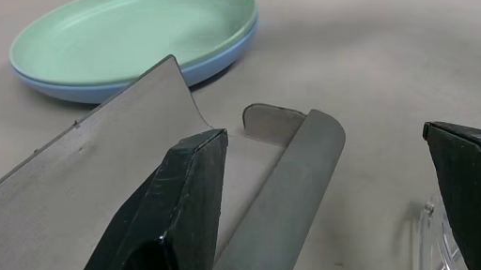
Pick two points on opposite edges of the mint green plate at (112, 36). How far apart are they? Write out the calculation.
Actual size: about 18.6 cm
Opposite edges: (10, 61), (254, 3)
Apparent size = sqrt((254 - 10)^2 + (61 - 3)^2) = 251 px
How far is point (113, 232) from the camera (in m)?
0.062
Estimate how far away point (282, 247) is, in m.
0.126
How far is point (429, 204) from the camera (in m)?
0.171
